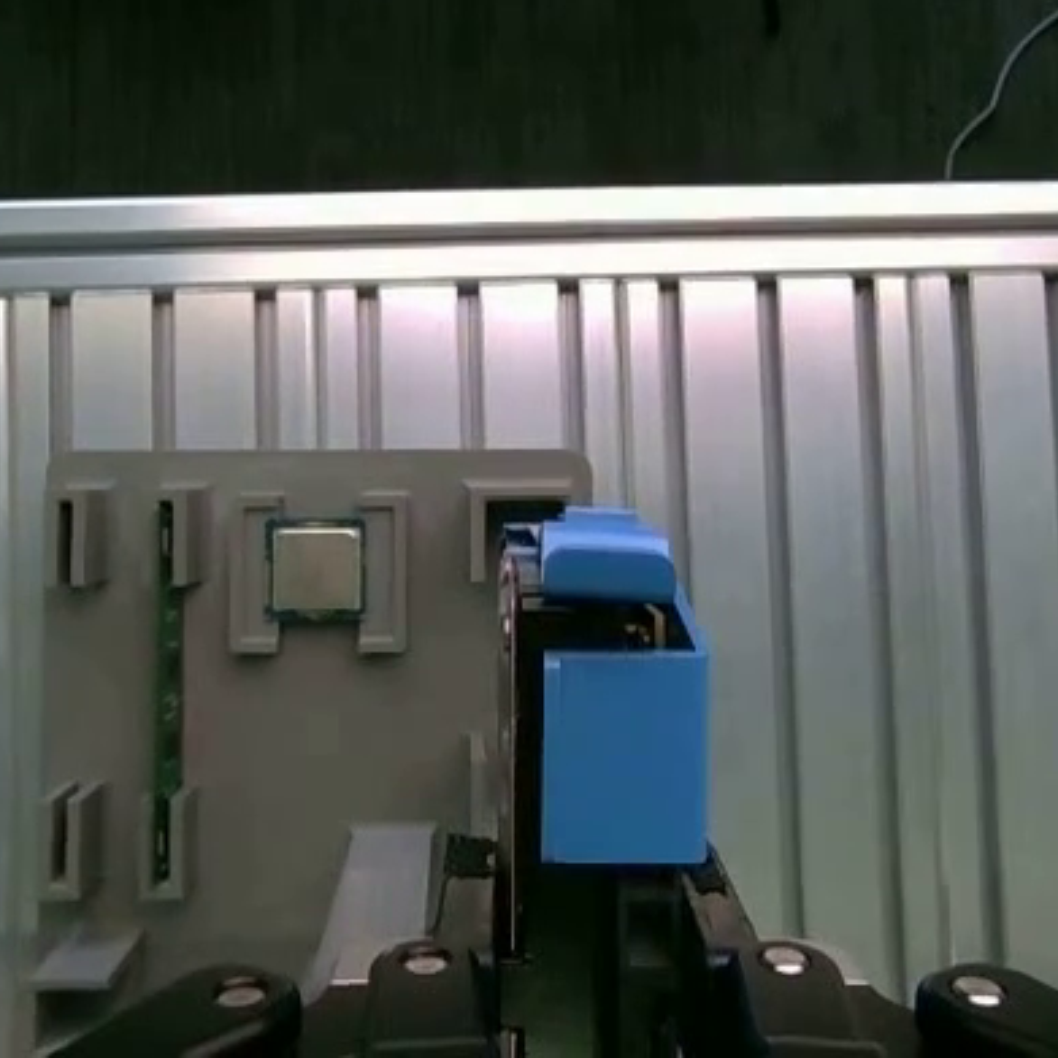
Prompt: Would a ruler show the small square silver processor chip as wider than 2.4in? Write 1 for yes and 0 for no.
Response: 0

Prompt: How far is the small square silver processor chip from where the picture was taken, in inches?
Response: The small square silver processor chip is at a depth of 15in.

